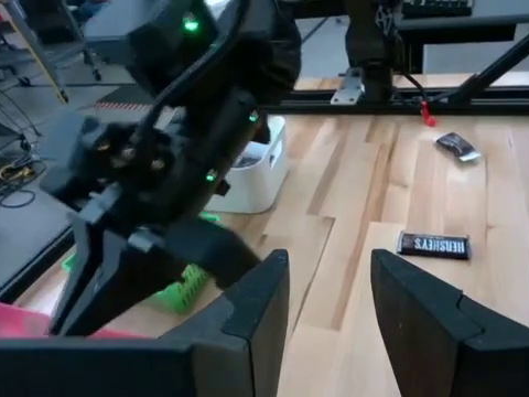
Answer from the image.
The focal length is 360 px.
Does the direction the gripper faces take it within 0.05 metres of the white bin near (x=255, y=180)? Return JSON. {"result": false}
